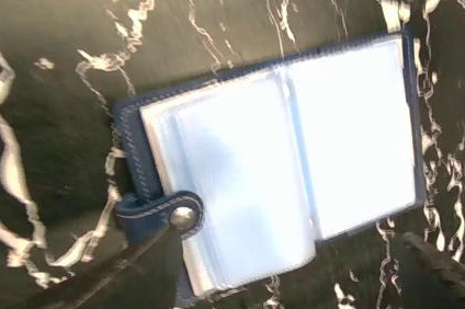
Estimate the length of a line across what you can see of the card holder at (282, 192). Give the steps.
Actual size: about 10.0 cm
Opposite edges: (250, 68), (300, 265)
Size in the image = sqrt((300 - 250)^2 + (265 - 68)^2) = 203 px
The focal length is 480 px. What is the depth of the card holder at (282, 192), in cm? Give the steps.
Distance = focal length * actual size / size in the image = 480 * 10.0 / 203 = 23.6 cm
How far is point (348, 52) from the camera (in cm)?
23.7
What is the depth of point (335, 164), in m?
0.255
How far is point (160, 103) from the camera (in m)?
0.198
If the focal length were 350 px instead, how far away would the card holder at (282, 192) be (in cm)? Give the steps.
Distance = focal length * actual size / size in the image = 350 * 10.0 / 203 = 17.2 cm
